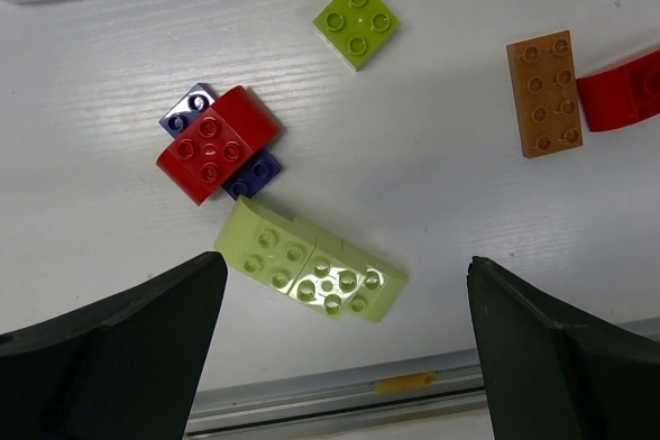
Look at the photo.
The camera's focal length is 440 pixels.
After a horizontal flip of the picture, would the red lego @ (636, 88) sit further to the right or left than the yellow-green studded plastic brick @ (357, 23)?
left

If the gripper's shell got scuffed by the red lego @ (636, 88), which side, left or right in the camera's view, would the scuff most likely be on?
right

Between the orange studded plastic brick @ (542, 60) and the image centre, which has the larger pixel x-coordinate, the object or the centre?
the object

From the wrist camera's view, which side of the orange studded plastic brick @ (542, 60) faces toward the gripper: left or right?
left

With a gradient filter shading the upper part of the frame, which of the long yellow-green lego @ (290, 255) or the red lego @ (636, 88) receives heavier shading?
the red lego

